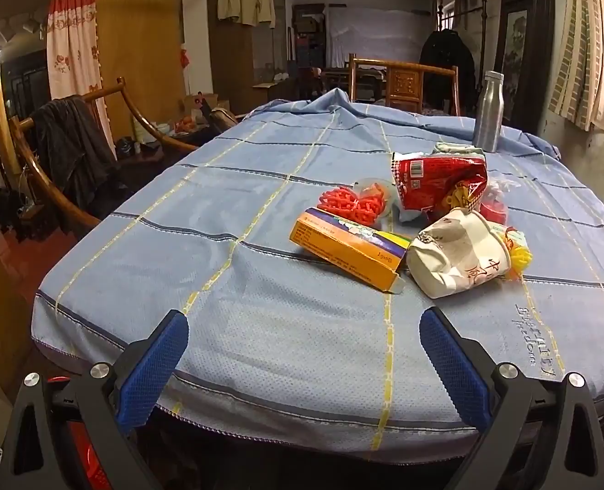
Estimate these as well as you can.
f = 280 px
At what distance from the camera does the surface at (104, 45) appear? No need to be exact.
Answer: It's roughly 115 centimeters from the lens.
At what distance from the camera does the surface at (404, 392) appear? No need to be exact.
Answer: It's roughly 15 centimeters from the lens.
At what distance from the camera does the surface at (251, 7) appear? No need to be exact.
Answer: It's roughly 166 centimeters from the lens.
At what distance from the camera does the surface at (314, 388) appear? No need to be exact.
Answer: It's roughly 16 centimeters from the lens.
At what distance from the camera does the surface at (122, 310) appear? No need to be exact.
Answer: It's roughly 21 centimeters from the lens.
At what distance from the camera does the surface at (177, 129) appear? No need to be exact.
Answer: It's roughly 195 centimeters from the lens.
